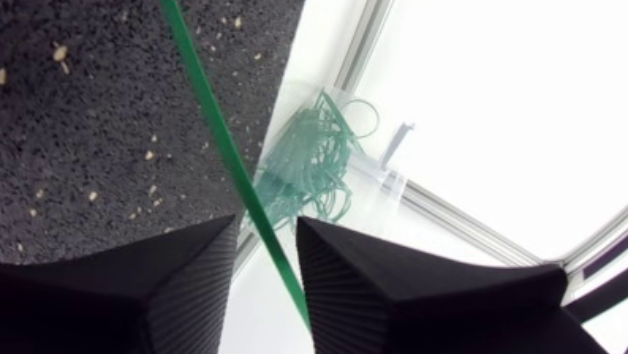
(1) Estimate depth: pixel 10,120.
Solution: 0.077 meters.
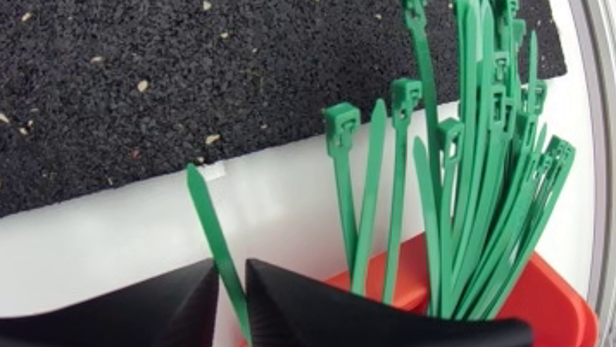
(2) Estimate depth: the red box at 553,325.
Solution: 0.147 meters.
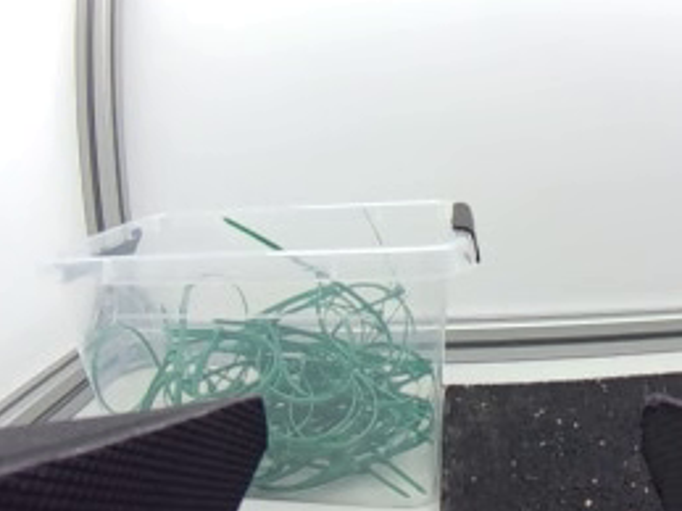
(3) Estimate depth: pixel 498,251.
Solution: 0.608 meters.
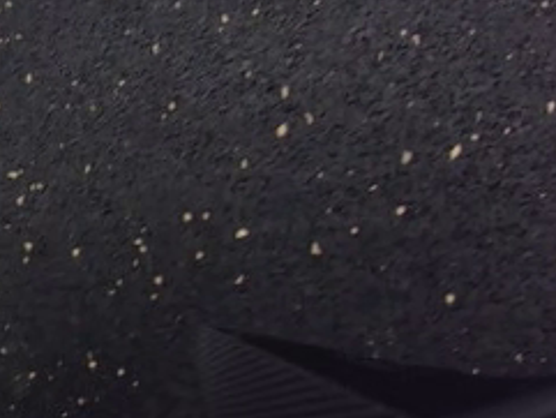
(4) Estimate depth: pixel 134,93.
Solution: 0.289 meters.
